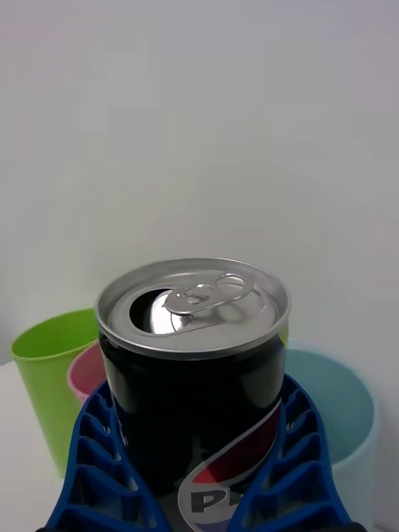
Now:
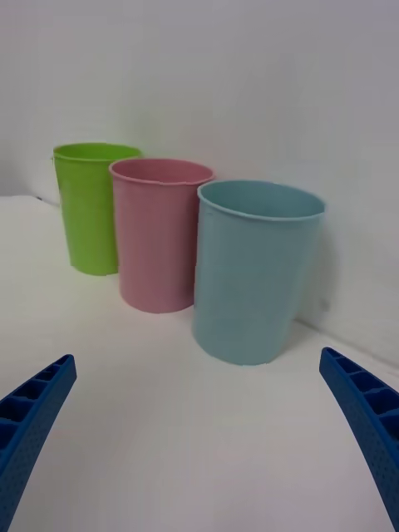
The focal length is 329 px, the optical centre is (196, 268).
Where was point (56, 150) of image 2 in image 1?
[16, 346]
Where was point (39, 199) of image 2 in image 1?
hidden
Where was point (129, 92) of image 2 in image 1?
[92, 257]
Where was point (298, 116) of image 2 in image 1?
[290, 266]
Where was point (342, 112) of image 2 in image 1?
[348, 255]
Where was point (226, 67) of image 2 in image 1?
[186, 221]
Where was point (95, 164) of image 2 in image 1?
[55, 364]
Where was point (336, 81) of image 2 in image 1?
[327, 220]
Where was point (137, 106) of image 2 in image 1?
[103, 270]
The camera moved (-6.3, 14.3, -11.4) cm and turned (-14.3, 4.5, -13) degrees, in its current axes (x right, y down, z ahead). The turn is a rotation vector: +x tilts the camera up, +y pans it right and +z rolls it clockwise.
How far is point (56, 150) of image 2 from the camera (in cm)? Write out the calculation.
In image 1: (16, 346)
Lens distortion: small
Corrected for the turn = (16, 346) rotated by (14.3, -4.5, 13) degrees = (-21, 218)
Shift in x = -21 - 56 = -77 px
Pixels from centre = -21 - 196 = -217 px
Depth = (focal length × move right - pixels from centre × move ahead) / shift = (329 × (-6.3) - (-217) × (-11.4)) / (-77) = (-2072.7 - 2473.8) / (-77) = -4546.5 / (-77) = 59.0 cm
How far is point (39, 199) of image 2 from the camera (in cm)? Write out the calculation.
In image 1: hidden, so can't triangulate
Depth ≈ 97.0 cm
